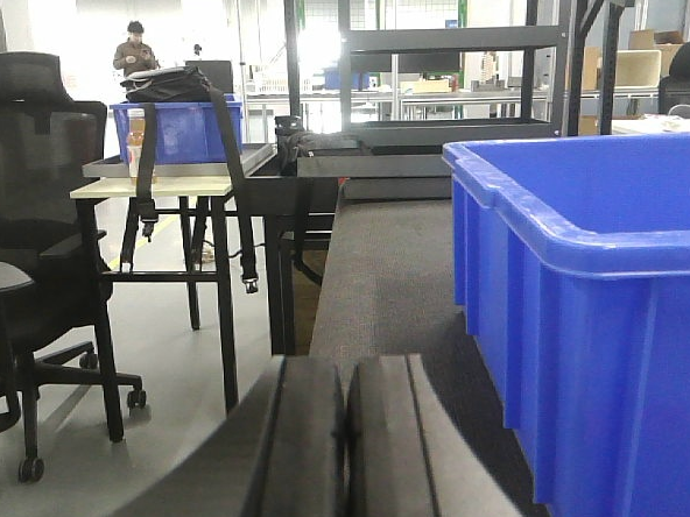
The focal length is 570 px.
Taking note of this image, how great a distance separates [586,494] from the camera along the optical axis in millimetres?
292

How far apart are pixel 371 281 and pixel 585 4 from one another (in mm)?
1767

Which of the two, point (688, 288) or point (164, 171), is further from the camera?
point (164, 171)

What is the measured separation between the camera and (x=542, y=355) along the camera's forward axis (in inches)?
12.19

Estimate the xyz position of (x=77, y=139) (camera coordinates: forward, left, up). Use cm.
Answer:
(185.5, 87.0, 38.9)

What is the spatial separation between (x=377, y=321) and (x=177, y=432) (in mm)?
1502

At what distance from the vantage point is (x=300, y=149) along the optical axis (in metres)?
1.602

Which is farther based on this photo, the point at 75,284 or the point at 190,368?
the point at 190,368

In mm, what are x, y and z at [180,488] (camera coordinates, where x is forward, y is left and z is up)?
(71, 20, -28)

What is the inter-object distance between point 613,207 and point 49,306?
62.15 inches

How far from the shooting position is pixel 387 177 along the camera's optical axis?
44.43 inches

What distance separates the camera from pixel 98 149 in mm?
1838

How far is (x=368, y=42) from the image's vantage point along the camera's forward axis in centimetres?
163.1

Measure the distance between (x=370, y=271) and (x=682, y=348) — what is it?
51.4cm

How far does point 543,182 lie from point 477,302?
0.158m

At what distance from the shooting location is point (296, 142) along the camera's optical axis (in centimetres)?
163.7

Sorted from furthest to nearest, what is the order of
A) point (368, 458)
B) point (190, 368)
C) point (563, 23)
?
point (190, 368)
point (563, 23)
point (368, 458)

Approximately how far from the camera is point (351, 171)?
1120 millimetres

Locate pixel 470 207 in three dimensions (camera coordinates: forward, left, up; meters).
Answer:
(0.472, -0.102, 0.042)

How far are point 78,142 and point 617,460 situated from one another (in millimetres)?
1919

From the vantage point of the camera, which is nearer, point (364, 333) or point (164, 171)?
point (364, 333)

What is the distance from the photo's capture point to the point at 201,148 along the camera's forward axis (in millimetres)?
1690

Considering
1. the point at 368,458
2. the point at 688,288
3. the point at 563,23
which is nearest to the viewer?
the point at 368,458
